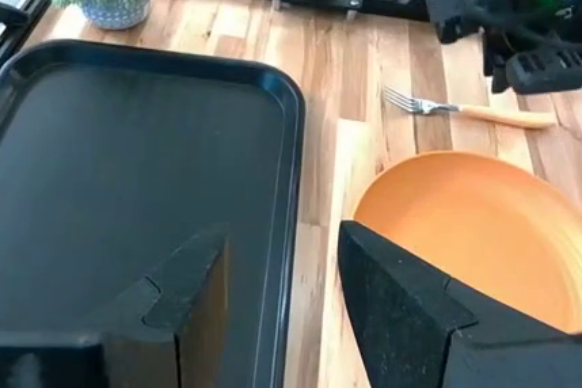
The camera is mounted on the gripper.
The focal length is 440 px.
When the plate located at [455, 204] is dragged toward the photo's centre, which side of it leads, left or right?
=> left
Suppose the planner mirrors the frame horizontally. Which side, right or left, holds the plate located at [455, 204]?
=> left
